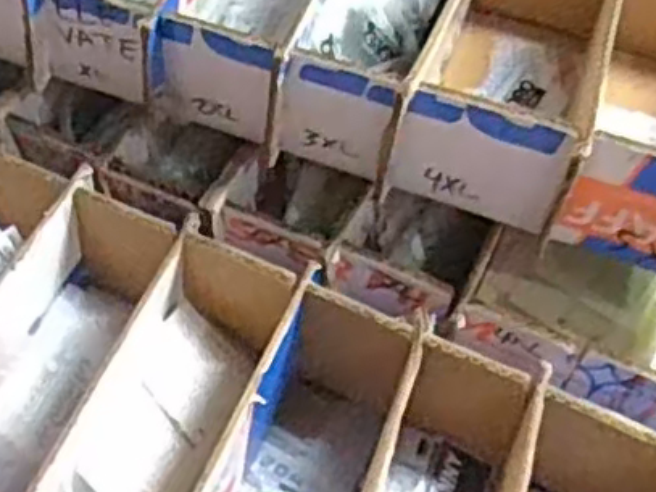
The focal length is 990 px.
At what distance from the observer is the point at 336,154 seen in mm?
483

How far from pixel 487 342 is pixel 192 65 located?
7.65 inches

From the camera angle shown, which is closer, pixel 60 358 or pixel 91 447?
pixel 91 447

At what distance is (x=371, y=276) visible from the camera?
1.588 feet

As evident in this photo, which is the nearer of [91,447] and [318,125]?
[91,447]

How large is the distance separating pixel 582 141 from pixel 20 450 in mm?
283

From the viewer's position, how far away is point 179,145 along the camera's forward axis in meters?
0.528

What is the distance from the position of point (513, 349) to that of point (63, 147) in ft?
0.823

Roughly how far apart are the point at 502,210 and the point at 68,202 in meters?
0.207

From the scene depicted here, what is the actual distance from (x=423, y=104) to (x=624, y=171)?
0.090 meters

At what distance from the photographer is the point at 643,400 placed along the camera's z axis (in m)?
0.466

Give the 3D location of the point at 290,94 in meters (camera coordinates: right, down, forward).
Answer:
(-0.018, -0.072, 0.465)

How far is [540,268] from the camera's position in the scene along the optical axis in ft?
1.740

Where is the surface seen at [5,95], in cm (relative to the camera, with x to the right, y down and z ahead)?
(-17.0, -7.9, 50.6)

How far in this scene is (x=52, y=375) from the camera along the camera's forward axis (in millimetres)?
462

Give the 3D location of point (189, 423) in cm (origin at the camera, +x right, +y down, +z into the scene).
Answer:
(-6.5, 8.2, 46.1)

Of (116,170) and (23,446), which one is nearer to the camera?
(23,446)

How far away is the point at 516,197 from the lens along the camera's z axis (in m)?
0.460

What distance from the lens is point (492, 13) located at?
56.2 centimetres

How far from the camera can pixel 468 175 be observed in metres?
0.466

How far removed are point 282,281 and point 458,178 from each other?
96 millimetres
